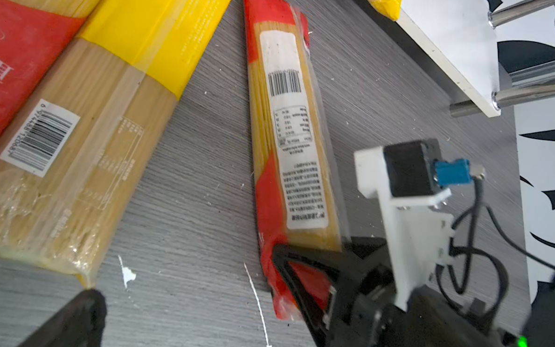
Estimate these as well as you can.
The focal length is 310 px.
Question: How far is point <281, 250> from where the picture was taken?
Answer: 26.0 centimeters.

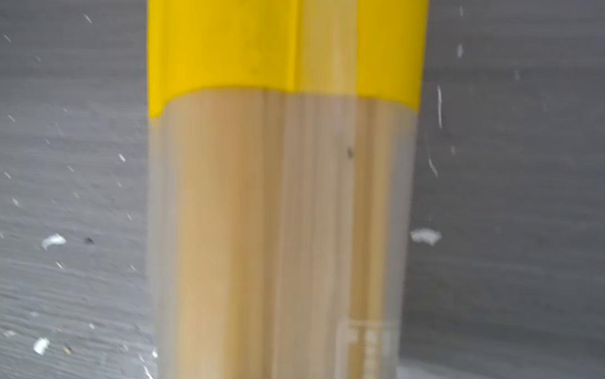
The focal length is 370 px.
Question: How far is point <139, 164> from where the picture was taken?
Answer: 20.5 centimeters.

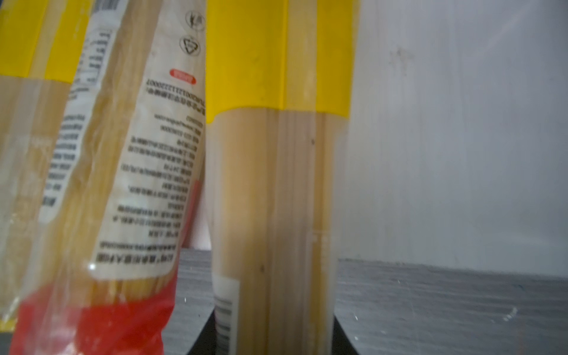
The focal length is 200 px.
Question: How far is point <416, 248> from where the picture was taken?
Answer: 10.0 centimeters.

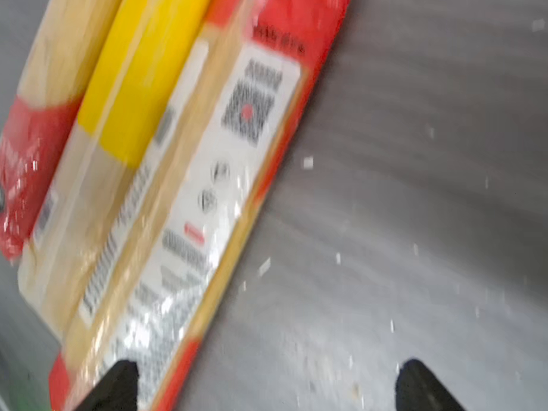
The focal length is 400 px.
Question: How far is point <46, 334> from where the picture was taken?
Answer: 31.7 centimeters.

